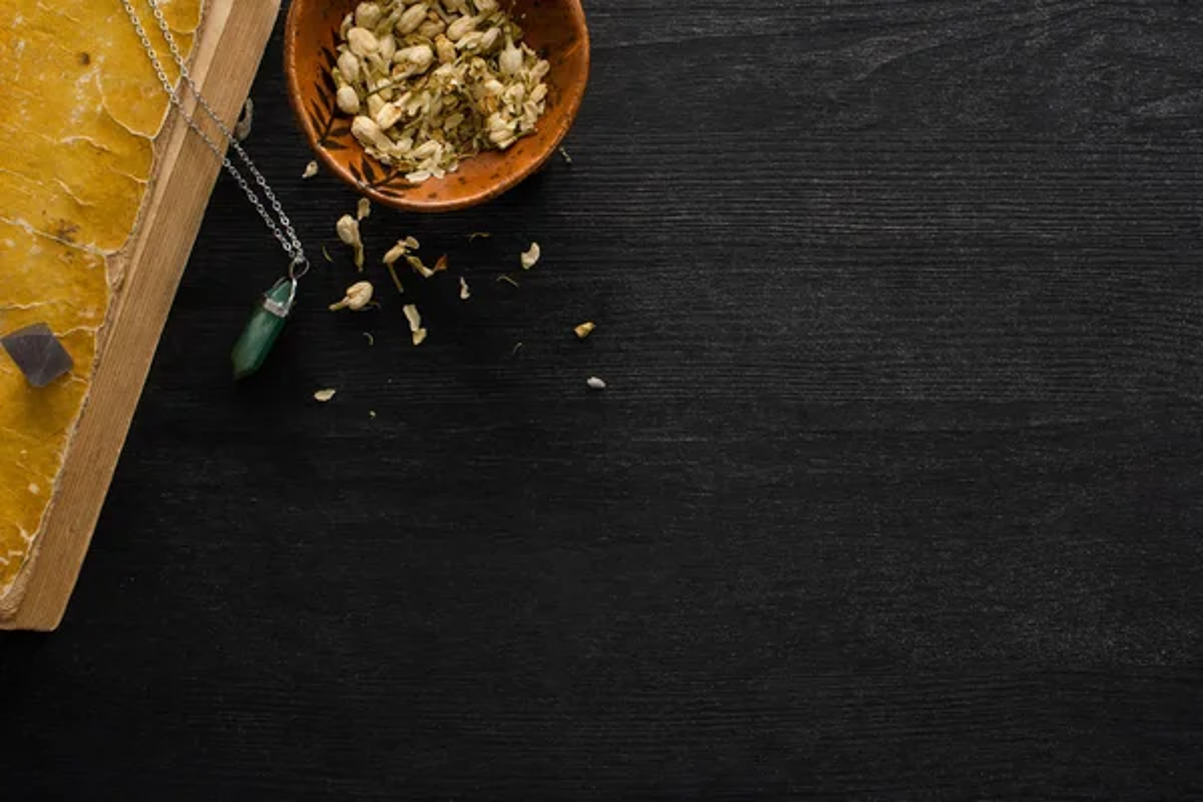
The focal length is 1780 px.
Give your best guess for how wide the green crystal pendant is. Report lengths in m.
0.011 metres, roughly.

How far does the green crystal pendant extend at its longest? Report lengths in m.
Roughly 0.036 metres.

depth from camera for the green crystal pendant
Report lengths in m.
It's roughly 0.565 metres from the lens.

